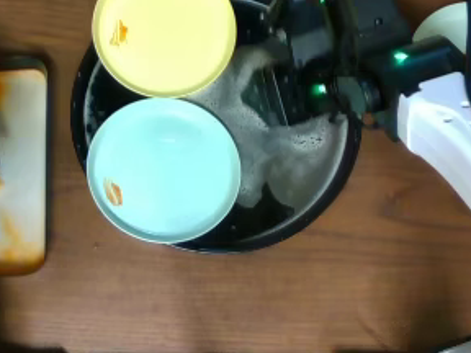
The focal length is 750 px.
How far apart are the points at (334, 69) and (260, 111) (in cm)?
11.5
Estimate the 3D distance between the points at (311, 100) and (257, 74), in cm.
6.3
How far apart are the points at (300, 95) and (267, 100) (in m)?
0.034
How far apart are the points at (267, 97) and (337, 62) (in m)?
0.086
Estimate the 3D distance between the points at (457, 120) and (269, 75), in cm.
23.8
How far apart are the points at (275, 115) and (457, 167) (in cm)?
25.5
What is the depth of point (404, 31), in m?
0.649
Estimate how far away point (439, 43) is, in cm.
60.5
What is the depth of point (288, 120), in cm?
74.5
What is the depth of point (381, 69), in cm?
59.3
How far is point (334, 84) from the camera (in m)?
0.705
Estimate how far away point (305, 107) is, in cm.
75.5
